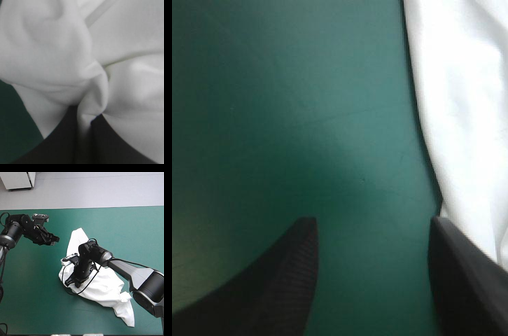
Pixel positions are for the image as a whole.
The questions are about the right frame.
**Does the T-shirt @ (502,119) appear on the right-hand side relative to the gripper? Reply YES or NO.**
YES

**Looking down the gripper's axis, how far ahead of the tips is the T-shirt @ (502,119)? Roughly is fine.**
About 0.15 m along the axis.

